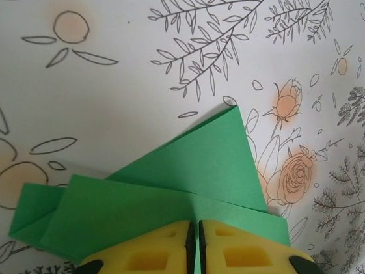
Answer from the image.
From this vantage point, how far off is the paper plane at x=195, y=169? 9.1 centimeters
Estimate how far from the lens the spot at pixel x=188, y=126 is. 8.8 centimeters
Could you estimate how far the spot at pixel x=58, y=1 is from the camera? 6.4 centimeters
